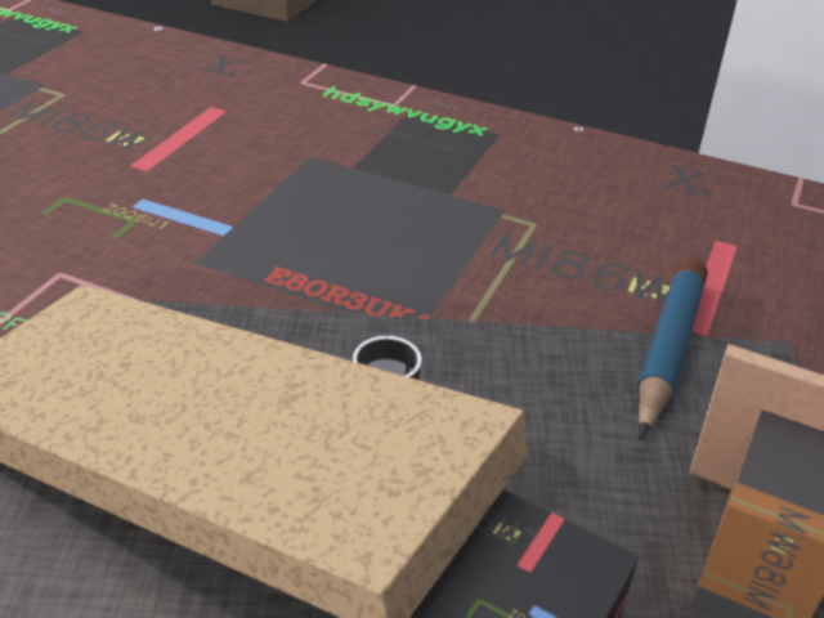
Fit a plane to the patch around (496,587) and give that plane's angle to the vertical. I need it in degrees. 90
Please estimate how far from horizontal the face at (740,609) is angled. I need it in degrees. 90
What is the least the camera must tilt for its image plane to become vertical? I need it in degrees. 39
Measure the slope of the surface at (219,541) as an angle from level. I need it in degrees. 90
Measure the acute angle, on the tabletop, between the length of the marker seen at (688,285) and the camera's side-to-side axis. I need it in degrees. 68
